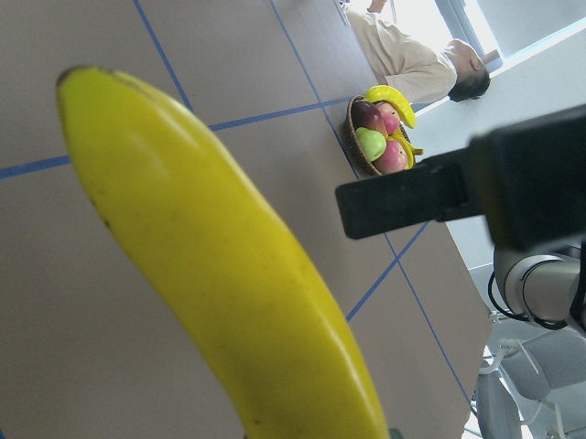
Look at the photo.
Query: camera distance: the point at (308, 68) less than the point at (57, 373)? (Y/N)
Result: N
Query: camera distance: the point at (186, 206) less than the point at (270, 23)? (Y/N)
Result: Y
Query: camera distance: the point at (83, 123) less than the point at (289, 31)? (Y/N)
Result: Y
